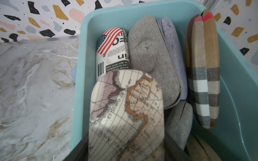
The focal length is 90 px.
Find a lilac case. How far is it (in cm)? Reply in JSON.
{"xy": [173, 48], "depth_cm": 14.9}
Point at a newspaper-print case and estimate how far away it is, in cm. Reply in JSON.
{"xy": [113, 55], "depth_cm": 15.0}
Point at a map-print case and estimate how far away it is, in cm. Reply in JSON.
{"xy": [125, 114], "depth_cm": 6.3}
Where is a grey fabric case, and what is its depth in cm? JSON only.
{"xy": [152, 58], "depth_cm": 12.8}
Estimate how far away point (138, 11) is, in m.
0.18
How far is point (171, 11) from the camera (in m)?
0.18
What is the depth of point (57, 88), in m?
0.30
